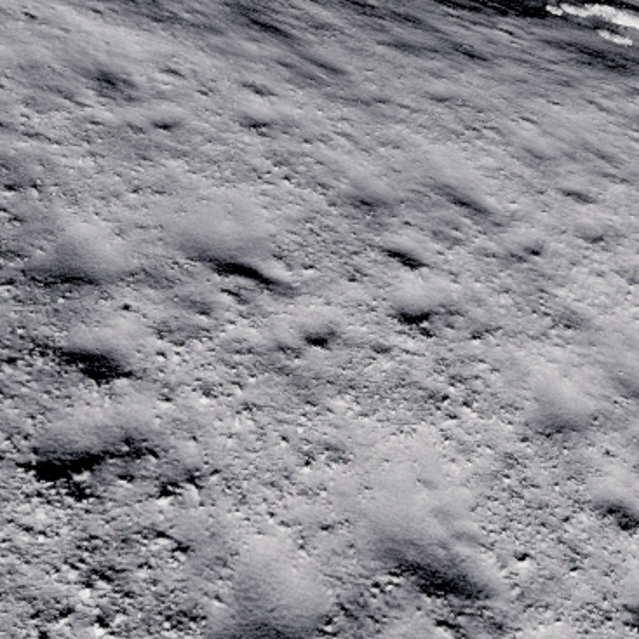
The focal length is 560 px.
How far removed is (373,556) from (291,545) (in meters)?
0.78

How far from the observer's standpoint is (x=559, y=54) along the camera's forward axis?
45.5ft

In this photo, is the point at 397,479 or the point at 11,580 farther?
the point at 397,479

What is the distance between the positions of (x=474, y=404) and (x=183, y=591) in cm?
366

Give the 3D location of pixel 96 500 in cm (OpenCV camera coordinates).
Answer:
(-187, 154, 497)

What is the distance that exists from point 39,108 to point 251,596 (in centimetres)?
679

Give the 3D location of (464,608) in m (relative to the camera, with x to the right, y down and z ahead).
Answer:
(1.37, 2.69, 5.16)

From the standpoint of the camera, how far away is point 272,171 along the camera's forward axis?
8191mm

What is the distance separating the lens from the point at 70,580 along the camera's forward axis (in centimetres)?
458

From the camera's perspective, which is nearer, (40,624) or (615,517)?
(40,624)

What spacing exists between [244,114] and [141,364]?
485cm

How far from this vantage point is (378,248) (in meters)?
7.74

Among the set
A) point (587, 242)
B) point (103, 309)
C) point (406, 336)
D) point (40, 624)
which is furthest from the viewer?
point (587, 242)

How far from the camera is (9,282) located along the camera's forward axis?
604cm

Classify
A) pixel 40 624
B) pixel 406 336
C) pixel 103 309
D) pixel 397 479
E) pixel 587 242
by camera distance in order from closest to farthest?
pixel 40 624 → pixel 397 479 → pixel 103 309 → pixel 406 336 → pixel 587 242

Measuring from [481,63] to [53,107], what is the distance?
30.0ft

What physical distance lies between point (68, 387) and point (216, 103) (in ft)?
17.5

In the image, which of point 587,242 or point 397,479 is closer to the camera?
point 397,479

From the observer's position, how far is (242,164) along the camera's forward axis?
8.12m

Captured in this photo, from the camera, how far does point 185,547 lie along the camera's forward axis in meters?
4.93

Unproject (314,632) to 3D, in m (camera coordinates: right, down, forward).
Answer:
(-0.02, 2.64, 4.78)

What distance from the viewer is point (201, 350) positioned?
612cm

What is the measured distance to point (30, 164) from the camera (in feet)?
23.5
